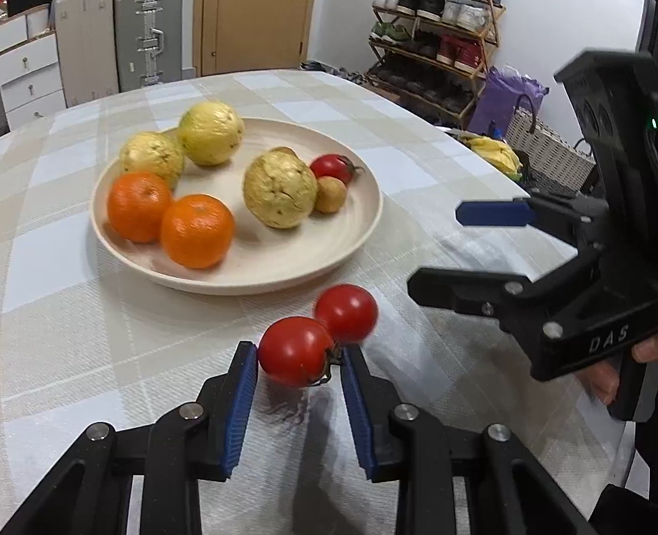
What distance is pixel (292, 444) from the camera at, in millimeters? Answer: 145 mm
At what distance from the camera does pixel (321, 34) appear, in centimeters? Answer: 285.0 cm
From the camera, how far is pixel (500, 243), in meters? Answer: 0.311 m
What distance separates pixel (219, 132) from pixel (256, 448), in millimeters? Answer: 255 mm
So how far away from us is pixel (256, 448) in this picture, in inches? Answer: 5.5 in
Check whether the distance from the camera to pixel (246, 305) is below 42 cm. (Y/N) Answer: Y
